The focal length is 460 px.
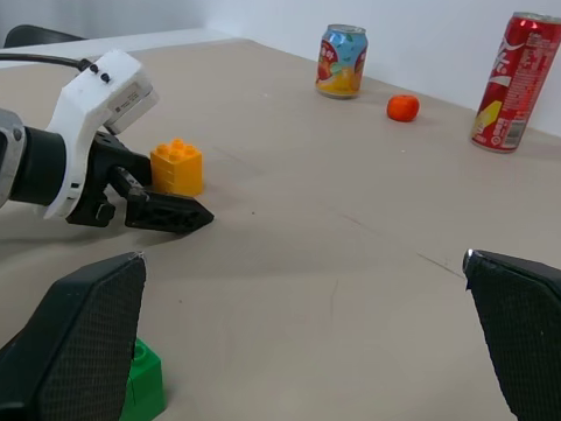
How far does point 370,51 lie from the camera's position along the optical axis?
0.75m

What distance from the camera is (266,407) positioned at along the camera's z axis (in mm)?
218

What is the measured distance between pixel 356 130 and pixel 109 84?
34.1cm

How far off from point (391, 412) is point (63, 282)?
19.4cm

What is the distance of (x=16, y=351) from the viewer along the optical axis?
0.195ft

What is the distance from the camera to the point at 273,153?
469mm

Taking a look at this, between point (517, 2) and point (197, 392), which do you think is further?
point (517, 2)

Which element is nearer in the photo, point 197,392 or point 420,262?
point 197,392

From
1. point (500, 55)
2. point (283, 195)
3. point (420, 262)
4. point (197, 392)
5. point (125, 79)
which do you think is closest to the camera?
point (197, 392)

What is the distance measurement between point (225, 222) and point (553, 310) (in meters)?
0.29

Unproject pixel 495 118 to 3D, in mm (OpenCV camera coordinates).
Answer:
(238, -102, 526)

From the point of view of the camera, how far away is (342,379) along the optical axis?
23.7 cm

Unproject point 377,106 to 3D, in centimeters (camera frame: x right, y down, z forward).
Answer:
(13.0, -14.0, 63.8)

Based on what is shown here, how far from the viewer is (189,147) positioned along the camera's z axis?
0.36 metres

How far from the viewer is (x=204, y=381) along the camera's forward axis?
0.747ft

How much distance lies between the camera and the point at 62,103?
28.3 centimetres

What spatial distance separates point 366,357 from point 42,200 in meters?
0.21

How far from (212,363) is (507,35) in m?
0.46

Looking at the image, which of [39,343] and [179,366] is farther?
[179,366]

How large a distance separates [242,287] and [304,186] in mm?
150

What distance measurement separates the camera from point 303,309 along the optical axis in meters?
0.28

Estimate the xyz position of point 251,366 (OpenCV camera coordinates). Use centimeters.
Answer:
(-1.5, 8.1, 23.8)

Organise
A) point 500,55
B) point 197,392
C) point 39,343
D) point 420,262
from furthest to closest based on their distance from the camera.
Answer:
point 500,55, point 420,262, point 197,392, point 39,343
